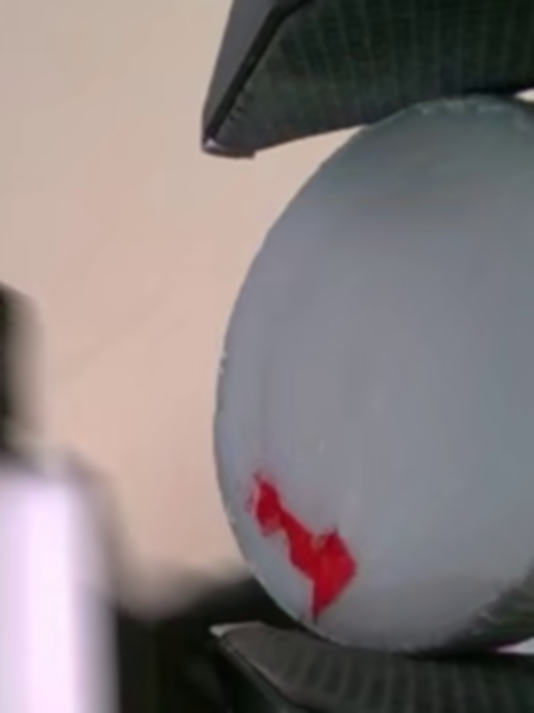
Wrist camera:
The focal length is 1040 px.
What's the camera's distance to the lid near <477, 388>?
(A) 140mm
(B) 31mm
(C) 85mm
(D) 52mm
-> (C) 85mm
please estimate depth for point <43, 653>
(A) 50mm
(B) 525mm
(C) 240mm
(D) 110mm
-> (D) 110mm
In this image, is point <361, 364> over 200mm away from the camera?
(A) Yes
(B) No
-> (B) No
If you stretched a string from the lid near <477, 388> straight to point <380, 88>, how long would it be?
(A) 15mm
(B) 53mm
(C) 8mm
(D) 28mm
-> (D) 28mm
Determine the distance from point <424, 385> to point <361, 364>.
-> 8mm
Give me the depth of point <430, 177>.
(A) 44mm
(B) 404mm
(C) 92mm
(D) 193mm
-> (C) 92mm
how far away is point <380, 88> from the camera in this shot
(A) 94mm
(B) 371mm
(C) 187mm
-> (A) 94mm
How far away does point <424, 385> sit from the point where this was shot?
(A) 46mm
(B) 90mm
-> (B) 90mm
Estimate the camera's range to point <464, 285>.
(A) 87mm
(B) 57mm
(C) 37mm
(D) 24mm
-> (A) 87mm
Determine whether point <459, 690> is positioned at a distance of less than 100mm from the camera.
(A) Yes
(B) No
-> (A) Yes
